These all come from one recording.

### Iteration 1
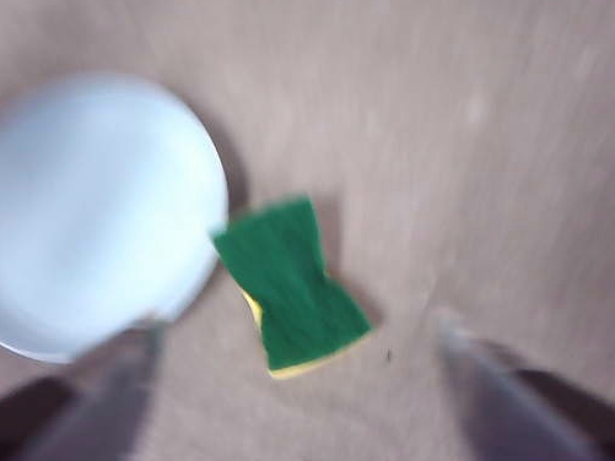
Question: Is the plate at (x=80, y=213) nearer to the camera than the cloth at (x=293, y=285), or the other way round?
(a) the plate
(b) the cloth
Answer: b

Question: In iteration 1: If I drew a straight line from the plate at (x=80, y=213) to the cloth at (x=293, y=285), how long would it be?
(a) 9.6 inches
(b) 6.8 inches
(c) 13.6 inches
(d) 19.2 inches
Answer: b


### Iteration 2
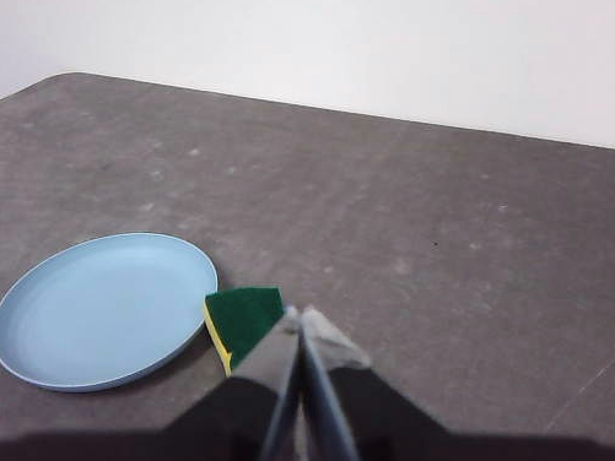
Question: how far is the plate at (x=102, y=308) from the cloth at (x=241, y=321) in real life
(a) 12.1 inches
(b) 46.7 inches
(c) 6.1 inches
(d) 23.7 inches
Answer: c


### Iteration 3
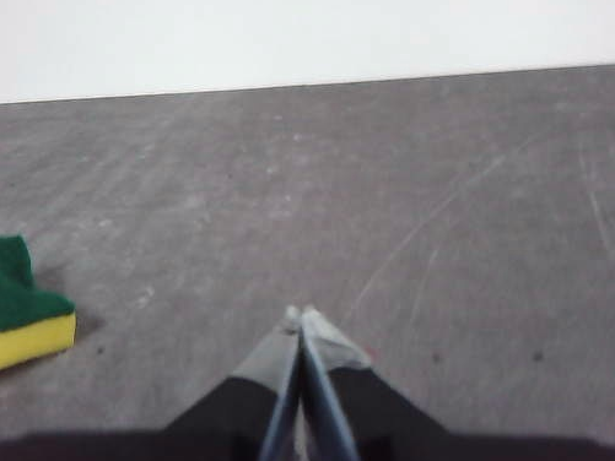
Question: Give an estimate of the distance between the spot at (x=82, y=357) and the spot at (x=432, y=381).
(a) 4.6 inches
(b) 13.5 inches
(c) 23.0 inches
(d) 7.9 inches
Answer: d

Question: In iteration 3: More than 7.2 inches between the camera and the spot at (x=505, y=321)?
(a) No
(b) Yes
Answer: b

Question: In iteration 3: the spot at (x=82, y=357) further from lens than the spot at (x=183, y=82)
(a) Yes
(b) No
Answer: b

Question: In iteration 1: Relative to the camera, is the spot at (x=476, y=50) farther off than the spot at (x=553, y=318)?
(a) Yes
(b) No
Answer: a

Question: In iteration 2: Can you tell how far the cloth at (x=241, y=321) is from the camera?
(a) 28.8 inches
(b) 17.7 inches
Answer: b

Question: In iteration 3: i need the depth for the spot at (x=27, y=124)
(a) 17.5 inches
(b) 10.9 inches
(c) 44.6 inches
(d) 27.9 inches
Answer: d

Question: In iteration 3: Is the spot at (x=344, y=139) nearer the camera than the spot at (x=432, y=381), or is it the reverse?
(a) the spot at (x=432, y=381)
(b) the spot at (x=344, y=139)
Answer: a

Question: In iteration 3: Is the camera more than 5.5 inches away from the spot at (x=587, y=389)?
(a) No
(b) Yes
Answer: b

